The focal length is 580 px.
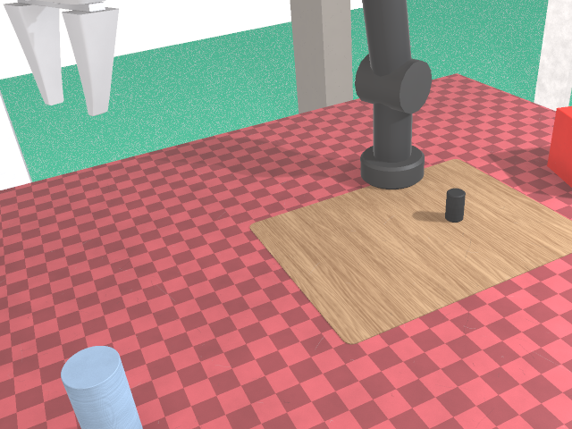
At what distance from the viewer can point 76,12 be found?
433 millimetres

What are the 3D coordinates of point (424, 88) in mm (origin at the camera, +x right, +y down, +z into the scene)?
(186, -168, 779)

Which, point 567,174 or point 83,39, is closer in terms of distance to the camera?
point 83,39

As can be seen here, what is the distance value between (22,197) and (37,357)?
1.264 feet

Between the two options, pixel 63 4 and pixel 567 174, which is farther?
pixel 567 174

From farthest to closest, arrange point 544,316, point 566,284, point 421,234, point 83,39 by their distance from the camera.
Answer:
point 421,234 → point 566,284 → point 544,316 → point 83,39

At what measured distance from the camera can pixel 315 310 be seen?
0.623 metres

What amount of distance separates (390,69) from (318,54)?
6.405 ft

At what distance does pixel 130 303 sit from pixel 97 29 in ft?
1.067

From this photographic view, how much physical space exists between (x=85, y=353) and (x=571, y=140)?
0.658 meters

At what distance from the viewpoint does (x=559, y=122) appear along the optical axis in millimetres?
800

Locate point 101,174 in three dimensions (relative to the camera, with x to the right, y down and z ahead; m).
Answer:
(-0.301, -0.065, 0.952)

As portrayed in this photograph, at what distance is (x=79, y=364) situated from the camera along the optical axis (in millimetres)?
458

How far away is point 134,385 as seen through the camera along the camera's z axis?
0.554 m

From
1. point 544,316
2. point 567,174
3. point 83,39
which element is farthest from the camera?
point 567,174

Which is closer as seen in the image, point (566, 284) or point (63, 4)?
point (63, 4)

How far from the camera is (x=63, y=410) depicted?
0.535 meters

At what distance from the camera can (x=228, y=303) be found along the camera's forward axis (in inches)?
25.42

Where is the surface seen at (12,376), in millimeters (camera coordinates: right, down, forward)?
(-270, 160, 577)

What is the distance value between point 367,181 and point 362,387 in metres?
0.376

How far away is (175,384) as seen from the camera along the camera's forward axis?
550 millimetres

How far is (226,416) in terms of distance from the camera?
0.514 metres

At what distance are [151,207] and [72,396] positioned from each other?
42.8cm
